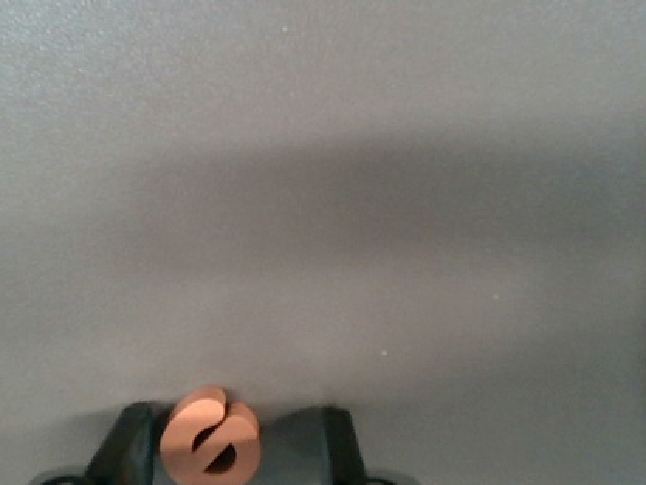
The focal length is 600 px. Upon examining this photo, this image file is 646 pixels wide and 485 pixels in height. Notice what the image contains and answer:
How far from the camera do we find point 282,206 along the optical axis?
5.73 inches

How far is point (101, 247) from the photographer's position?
5.66 inches

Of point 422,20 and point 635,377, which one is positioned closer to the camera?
point 422,20

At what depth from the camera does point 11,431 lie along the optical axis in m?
0.153

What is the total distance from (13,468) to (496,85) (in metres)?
0.158

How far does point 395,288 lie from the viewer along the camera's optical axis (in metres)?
0.153

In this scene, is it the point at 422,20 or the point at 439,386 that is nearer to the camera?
the point at 422,20

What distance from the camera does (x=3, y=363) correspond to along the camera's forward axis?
0.148 m

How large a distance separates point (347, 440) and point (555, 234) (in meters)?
0.072

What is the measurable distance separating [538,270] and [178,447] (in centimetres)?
10.1

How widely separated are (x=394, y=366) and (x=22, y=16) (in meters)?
0.124

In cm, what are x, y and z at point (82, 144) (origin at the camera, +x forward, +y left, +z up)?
(13.8, 5.7, 2.3)

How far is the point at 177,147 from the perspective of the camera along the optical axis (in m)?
0.140

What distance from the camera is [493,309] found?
0.156m

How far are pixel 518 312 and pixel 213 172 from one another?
0.277 ft

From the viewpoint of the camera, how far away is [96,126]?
0.137m

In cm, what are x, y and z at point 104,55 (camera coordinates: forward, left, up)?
(13.4, 5.1, 4.3)

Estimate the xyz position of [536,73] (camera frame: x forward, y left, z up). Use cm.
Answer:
(14.4, -5.0, 4.0)

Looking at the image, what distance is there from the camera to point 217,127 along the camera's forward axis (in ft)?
0.459

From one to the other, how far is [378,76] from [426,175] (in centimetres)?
2.6
